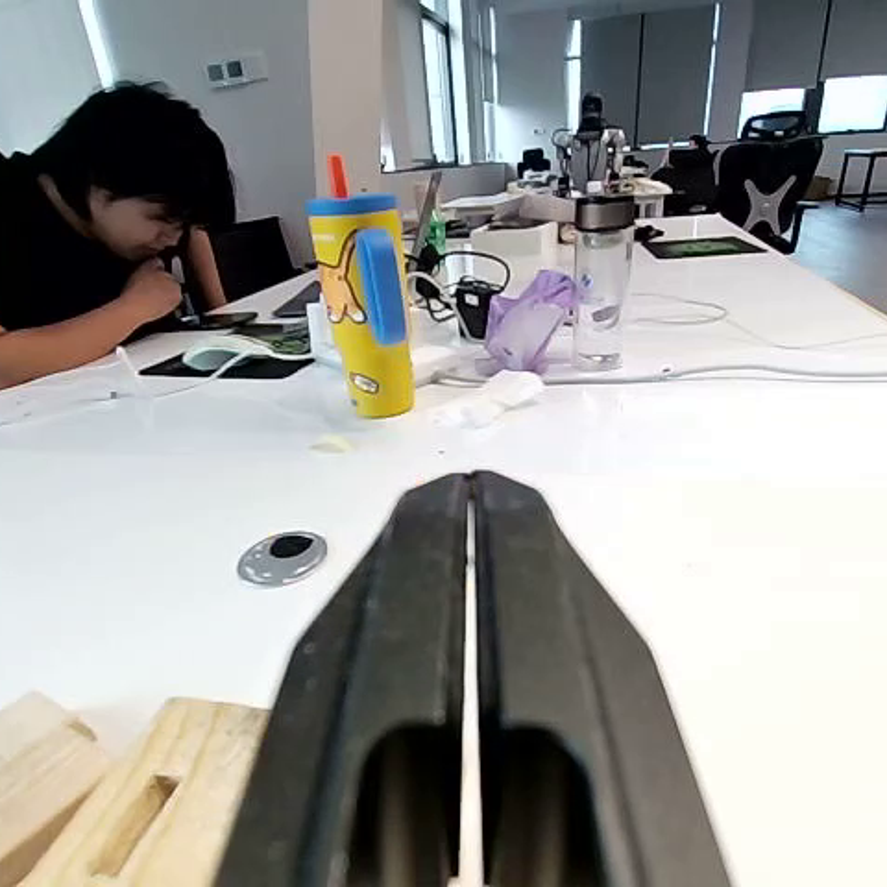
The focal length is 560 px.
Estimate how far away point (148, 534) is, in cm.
37.1
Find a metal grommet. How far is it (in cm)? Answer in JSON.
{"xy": [283, 558], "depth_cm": 33.6}
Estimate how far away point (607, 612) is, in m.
0.065
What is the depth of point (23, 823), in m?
0.187
